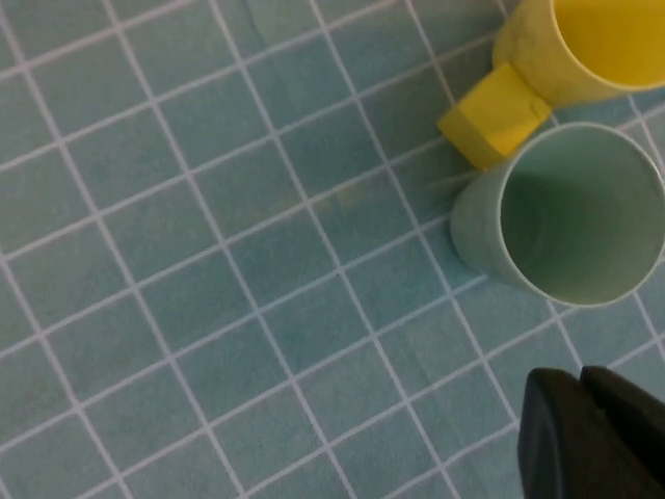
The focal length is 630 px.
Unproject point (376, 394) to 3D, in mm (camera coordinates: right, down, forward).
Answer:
(23, 73, 337)

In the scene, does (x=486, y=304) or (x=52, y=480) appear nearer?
(x=52, y=480)

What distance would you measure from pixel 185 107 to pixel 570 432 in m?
0.287

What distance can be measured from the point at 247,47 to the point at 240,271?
0.121 m

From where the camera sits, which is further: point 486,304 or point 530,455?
point 486,304

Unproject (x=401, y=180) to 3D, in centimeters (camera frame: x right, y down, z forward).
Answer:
(3.7, -4.2, 34.6)

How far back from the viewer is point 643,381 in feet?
1.185

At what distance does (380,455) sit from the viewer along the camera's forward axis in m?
0.336

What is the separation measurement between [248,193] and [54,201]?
0.316 feet

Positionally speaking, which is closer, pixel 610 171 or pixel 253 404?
pixel 610 171

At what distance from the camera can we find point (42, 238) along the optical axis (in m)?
0.318

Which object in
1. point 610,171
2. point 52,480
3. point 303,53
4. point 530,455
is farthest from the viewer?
point 303,53

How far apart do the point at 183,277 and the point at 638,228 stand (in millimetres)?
217

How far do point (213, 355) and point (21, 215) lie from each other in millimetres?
118

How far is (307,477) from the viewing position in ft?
1.082

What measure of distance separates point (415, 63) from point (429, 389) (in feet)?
0.589

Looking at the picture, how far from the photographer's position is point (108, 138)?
32.6cm

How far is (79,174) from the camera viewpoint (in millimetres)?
323

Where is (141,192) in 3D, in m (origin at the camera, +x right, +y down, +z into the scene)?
(-0.098, -0.033, 0.326)

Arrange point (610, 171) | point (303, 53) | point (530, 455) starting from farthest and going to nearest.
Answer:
point (303, 53), point (610, 171), point (530, 455)

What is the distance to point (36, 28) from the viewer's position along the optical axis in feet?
1.070

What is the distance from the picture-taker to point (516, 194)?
35.4cm

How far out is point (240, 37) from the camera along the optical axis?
1.118ft
